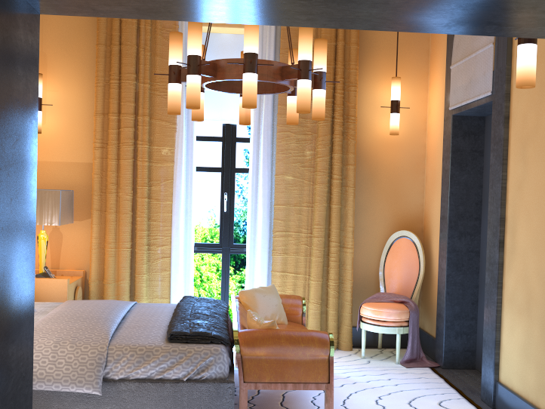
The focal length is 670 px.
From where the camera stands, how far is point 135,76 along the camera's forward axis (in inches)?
240

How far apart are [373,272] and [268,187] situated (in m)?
1.32

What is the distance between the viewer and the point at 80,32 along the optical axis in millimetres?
6226

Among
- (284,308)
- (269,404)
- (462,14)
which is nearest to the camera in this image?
(462,14)

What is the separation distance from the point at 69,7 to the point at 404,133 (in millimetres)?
4428

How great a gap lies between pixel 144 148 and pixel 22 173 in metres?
3.67

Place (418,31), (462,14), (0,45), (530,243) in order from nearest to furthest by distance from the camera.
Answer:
1. (0,45)
2. (462,14)
3. (418,31)
4. (530,243)

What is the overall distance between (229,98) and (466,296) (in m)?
2.89

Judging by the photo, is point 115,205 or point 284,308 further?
point 115,205

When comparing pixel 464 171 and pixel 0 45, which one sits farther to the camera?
pixel 464 171

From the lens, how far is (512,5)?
2311 millimetres

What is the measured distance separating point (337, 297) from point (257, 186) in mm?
1283

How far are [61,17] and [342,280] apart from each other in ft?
11.7

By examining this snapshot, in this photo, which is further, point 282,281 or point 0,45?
point 282,281

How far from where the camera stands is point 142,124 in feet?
19.9

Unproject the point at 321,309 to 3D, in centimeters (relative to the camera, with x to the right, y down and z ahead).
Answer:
(47, 98, 628)

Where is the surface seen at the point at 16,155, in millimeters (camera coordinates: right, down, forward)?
(-902, -174, 2361)

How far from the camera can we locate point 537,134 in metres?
4.18

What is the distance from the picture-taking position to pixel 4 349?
2283 mm

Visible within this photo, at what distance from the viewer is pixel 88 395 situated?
3837 mm

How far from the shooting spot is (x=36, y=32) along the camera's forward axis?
258 centimetres

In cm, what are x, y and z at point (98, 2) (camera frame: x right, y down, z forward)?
(-63, -73, 243)

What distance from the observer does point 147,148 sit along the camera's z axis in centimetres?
609
